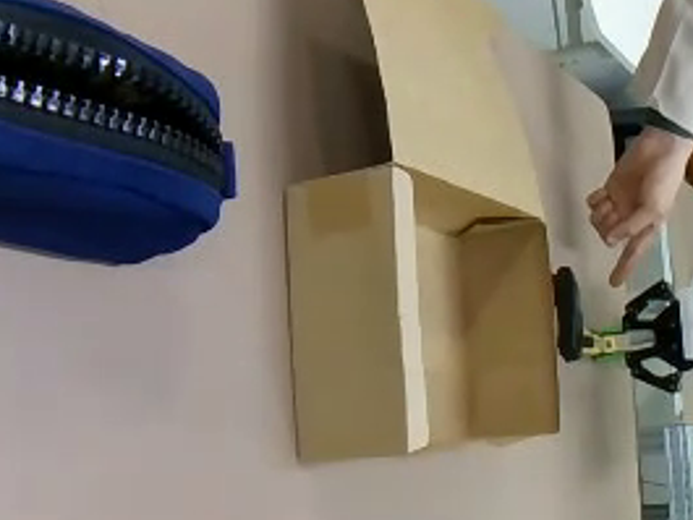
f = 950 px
Give the range difference of point (566,61) relative to point (370,252).
Options: 94.6 cm | 151.4 cm
94.6 cm
Give the range difference of point (587,246) relative to point (281,401).
Options: 211.4 cm | 24.6 cm | 103.2 cm | 50.4 cm
50.4 cm
Say how far point (281,401) is from point (367,280).
Options: 1.1 cm | 9.4 cm | 2.3 cm | 4.6 cm
9.4 cm
40 cm — is point (367,280) closer than that to the camera?
Options: No | Yes
No
If I'm looking through this camera, how far away is point (220,333)?
Options: 56.5 cm | 118.3 cm | 247.6 cm | 518.2 cm
56.5 cm
Report the depth value at point (338,278).
Options: 43.2 cm | 60.7 cm
60.7 cm
Please determine how far apart point (370,252) and point (220,333) are.
Options: 29.5 cm | 17.6 cm | 10.6 cm
10.6 cm
